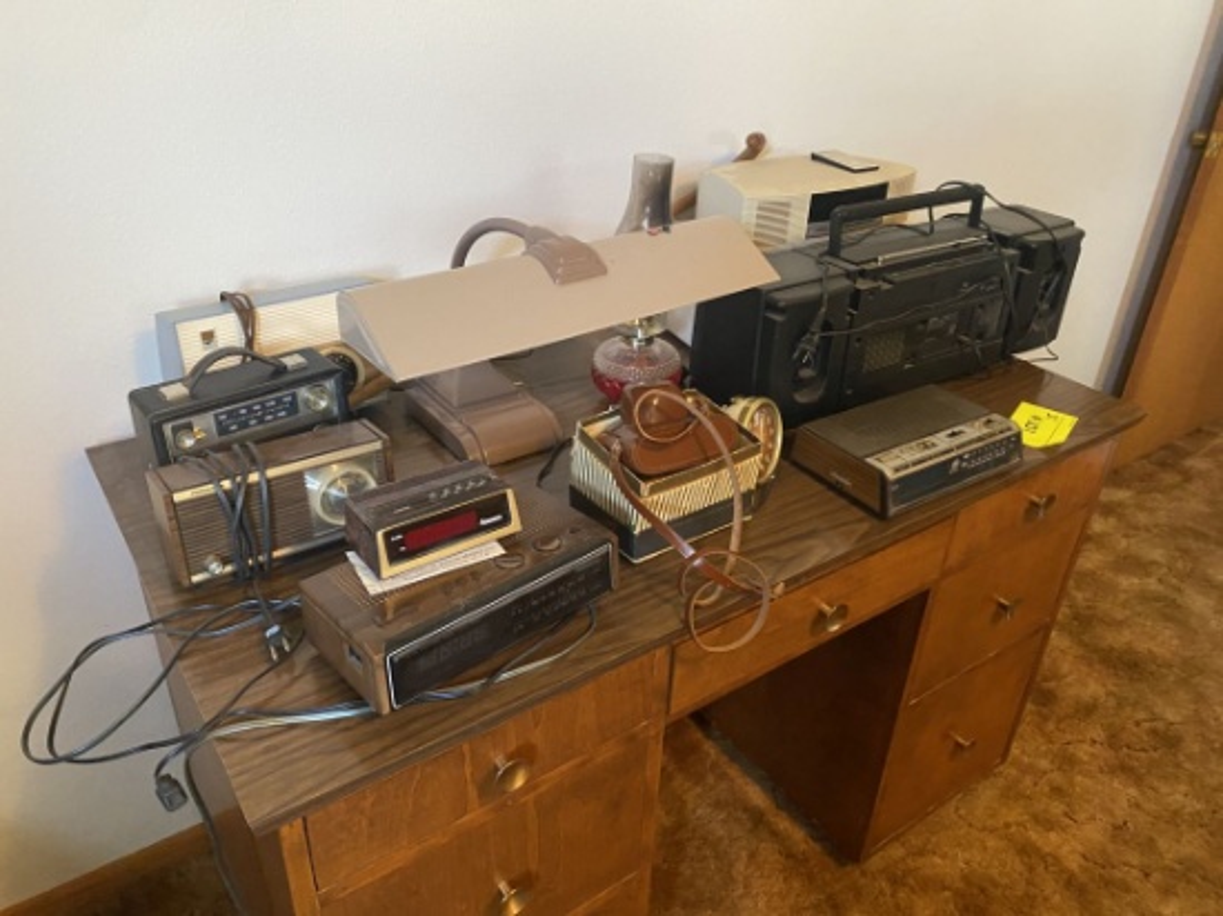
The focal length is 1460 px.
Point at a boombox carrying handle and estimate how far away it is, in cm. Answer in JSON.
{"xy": [903, 207], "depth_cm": 180.5}
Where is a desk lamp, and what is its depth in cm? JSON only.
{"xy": [530, 319], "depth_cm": 154.8}
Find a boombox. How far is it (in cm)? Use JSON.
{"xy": [890, 305], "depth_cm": 179.9}
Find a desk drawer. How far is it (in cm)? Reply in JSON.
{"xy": [481, 770], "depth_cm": 139.9}
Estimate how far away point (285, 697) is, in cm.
135.8
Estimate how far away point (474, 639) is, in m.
1.37
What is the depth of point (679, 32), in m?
1.96
